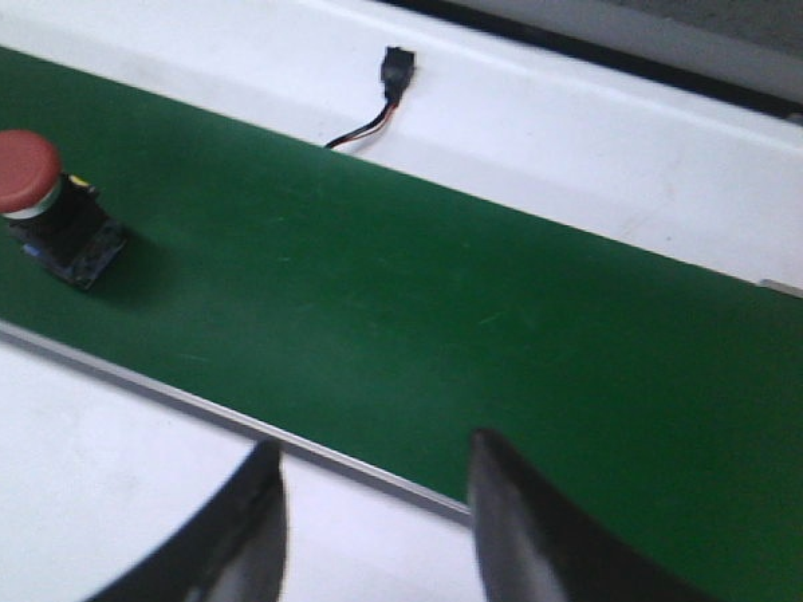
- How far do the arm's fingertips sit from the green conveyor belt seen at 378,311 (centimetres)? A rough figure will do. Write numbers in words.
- twenty centimetres
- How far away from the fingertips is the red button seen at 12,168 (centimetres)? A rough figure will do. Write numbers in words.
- twenty centimetres
